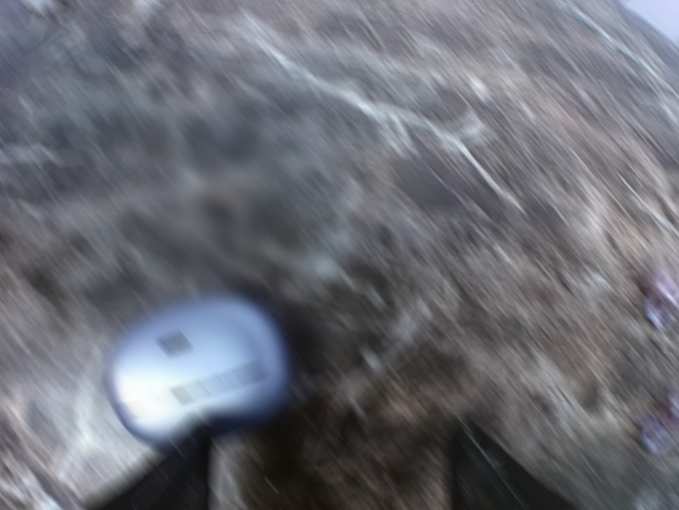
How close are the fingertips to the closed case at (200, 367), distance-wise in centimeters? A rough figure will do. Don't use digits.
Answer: four centimetres
